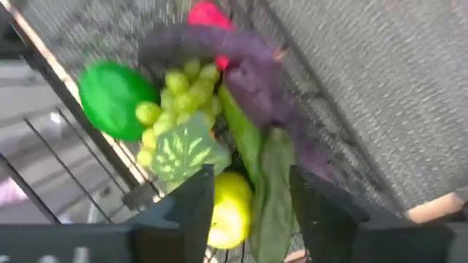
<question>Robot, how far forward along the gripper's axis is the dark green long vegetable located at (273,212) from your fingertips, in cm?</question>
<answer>8.4 cm.</answer>
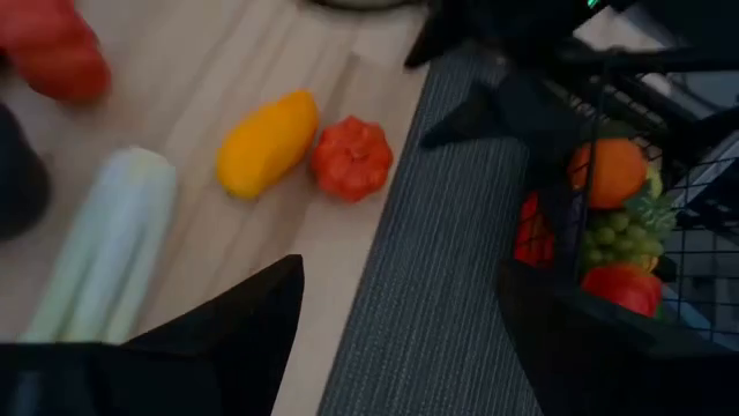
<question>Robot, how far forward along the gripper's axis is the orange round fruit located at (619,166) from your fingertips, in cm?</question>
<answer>26.4 cm.</answer>
